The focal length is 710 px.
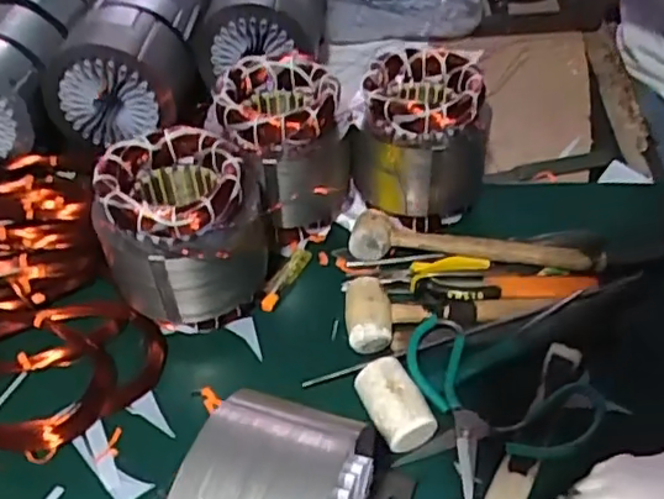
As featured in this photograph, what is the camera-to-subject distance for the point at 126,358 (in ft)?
2.34

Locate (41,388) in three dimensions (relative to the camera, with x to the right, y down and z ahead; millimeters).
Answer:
(-283, 136, 698)

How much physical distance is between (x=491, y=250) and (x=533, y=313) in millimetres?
83

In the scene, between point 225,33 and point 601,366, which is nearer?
point 601,366

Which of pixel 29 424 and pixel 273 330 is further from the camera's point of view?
pixel 273 330

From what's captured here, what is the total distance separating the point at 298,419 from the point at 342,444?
0.03 meters

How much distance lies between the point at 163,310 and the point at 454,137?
35.1cm

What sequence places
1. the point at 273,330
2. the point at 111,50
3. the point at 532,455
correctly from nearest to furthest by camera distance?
the point at 532,455 < the point at 273,330 < the point at 111,50

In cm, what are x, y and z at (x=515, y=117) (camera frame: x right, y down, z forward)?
(26.4, -18.9, 101.5)

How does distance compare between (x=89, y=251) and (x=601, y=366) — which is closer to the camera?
(x=601, y=366)

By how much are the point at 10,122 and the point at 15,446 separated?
417mm

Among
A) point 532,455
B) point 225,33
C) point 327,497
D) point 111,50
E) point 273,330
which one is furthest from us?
point 225,33

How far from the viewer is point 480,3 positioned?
45.47 inches

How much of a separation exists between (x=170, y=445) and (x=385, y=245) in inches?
11.76

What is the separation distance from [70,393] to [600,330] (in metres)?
0.52

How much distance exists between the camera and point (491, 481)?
22.42 inches

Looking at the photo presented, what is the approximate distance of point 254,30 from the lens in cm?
96.9

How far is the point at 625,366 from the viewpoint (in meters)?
0.66

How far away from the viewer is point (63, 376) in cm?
70.4

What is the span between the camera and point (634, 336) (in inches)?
26.63

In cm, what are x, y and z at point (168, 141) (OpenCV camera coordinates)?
(-15.8, -10.4, 69.9)

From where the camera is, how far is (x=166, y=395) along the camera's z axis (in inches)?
26.75

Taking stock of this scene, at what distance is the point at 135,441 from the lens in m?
0.64
